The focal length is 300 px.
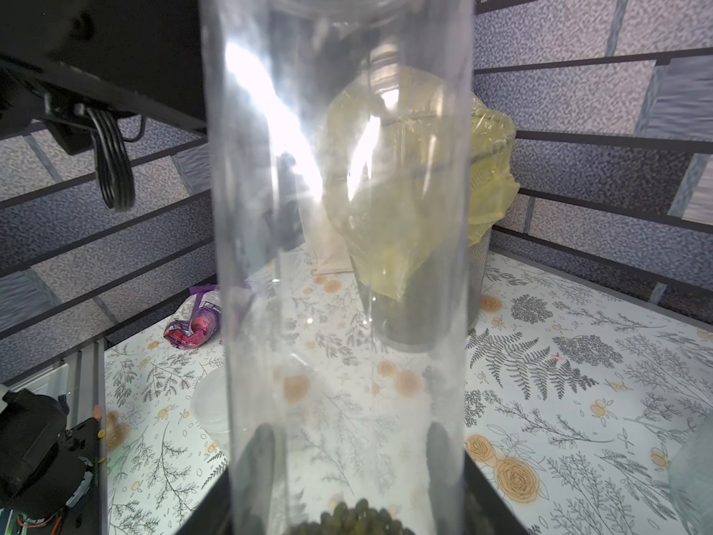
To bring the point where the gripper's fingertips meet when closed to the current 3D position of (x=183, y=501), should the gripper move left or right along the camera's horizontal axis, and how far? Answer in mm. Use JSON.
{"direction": "left", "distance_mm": 203}

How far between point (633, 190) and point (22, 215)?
37.33 inches

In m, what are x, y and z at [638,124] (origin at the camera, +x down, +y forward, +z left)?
(-0.180, 0.415, -0.379)

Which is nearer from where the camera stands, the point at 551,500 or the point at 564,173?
the point at 551,500

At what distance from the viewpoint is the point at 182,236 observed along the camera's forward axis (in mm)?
634

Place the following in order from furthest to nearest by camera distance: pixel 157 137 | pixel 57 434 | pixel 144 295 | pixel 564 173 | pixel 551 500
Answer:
pixel 144 295
pixel 157 137
pixel 564 173
pixel 57 434
pixel 551 500

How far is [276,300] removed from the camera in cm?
5.8

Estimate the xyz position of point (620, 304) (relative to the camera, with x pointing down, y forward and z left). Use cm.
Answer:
(5.2, 46.7, -40.1)

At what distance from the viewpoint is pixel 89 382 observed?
515mm

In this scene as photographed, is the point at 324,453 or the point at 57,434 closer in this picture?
the point at 324,453

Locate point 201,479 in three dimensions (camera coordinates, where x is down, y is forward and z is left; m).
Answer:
(0.245, 0.362, 0.193)

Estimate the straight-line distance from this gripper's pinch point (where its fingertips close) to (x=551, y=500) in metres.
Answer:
0.325

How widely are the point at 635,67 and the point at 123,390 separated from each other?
2.858ft

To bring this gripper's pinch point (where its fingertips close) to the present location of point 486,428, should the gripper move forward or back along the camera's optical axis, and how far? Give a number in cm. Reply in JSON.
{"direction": "forward", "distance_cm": 26.4}

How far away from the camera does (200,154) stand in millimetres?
600

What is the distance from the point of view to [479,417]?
370 mm

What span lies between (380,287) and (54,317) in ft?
2.486

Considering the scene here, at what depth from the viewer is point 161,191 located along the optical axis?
58.1cm

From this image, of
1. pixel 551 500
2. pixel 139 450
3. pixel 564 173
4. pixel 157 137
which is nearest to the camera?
pixel 551 500

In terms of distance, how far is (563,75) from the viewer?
45.4 centimetres

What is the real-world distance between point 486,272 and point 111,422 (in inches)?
26.40

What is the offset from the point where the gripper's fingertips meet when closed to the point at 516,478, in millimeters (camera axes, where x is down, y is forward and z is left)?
(154, 222, -169)

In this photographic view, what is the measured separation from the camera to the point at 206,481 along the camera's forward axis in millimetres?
360

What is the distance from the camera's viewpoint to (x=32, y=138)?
0.447 metres

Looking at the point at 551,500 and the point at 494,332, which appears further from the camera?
the point at 494,332

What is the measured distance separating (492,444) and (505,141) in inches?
12.11

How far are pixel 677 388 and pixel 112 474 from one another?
0.710 metres
